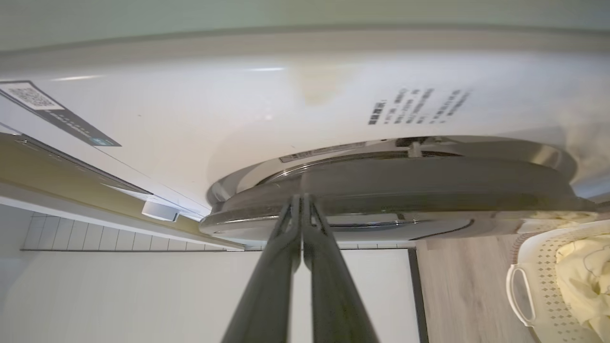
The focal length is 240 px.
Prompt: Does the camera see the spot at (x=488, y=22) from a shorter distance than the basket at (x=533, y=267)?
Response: Yep

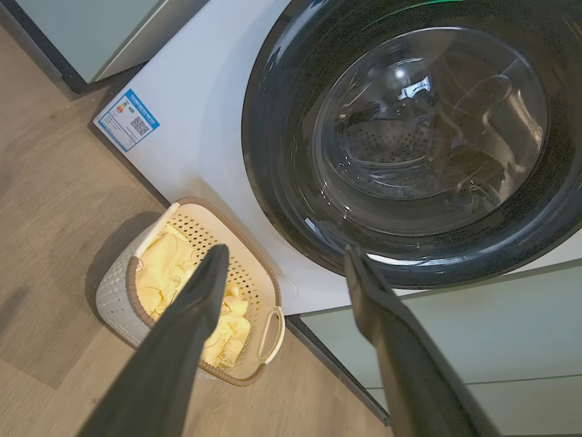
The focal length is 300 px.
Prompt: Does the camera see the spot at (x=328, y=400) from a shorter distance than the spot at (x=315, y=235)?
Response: Nope

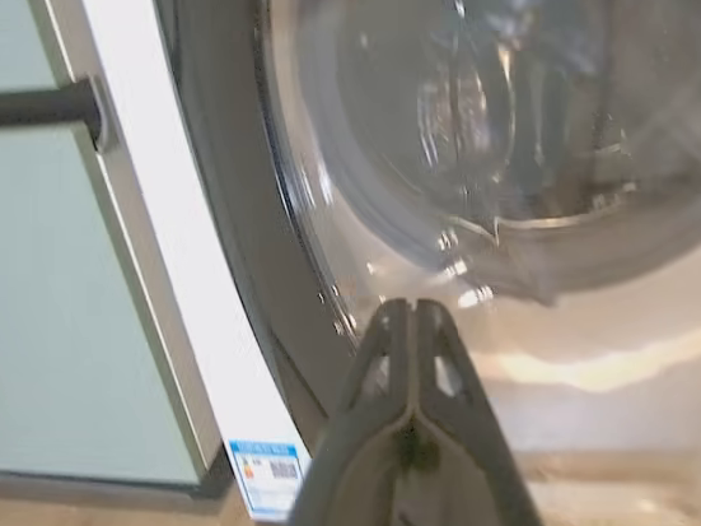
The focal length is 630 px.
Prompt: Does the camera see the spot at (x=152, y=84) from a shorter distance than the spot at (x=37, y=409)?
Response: Yep

